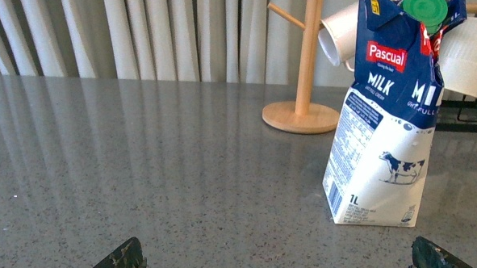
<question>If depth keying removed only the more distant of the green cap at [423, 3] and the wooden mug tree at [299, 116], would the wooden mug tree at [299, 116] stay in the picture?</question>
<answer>no</answer>
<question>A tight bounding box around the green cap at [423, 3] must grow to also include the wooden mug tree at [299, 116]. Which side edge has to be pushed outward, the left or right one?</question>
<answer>left</answer>
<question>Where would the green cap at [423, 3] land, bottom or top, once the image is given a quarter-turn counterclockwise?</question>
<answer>top</answer>
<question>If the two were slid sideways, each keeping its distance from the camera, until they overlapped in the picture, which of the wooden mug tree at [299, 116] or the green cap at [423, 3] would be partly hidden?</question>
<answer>the wooden mug tree</answer>
